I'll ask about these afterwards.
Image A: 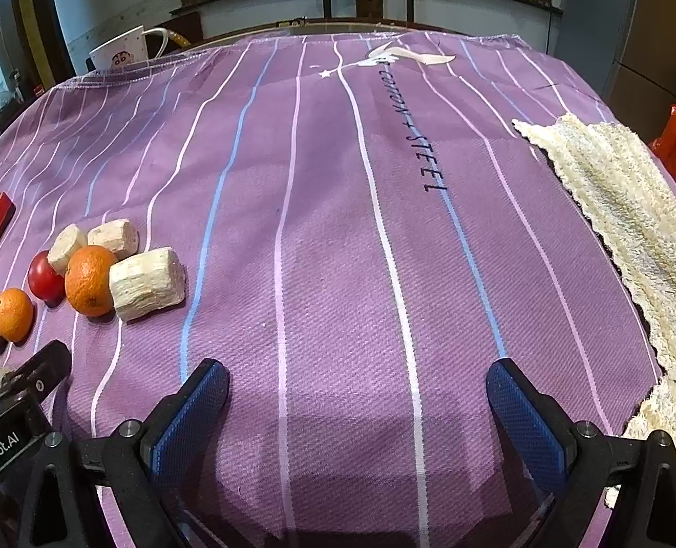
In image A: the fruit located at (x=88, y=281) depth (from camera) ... 5 inches
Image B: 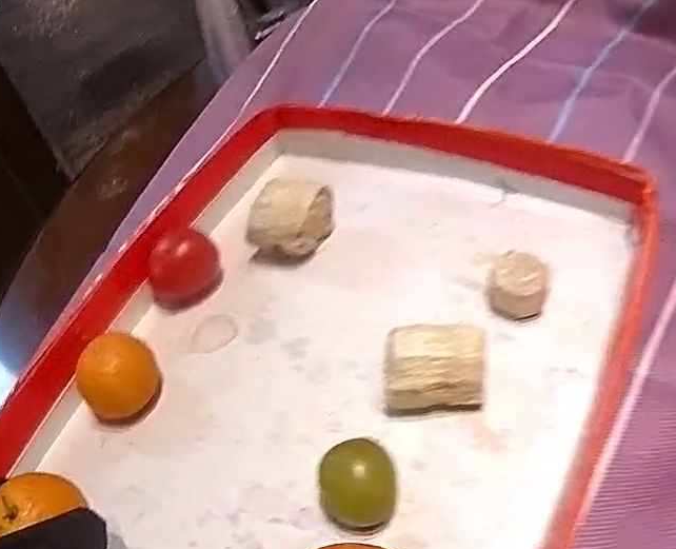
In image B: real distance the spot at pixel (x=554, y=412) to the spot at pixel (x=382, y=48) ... 9 inches
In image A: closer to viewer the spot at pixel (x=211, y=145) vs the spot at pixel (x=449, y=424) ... the spot at pixel (x=449, y=424)
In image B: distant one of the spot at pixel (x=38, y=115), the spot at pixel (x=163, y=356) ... the spot at pixel (x=38, y=115)
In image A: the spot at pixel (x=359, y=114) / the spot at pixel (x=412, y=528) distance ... 9 inches
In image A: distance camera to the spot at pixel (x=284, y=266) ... 5 inches
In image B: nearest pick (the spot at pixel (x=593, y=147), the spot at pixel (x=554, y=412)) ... the spot at pixel (x=554, y=412)
